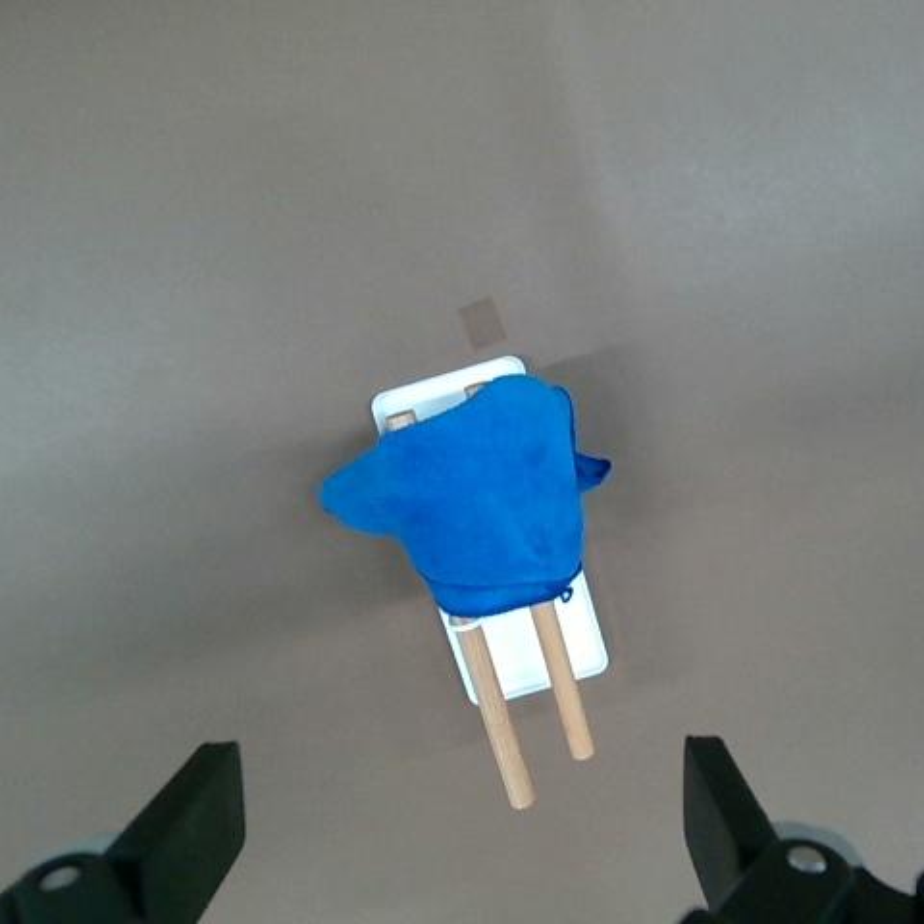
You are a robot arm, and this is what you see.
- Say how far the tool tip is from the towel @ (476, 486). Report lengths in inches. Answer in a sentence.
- The distance separating the towel @ (476, 486) from the fingertips is 8.7 in.
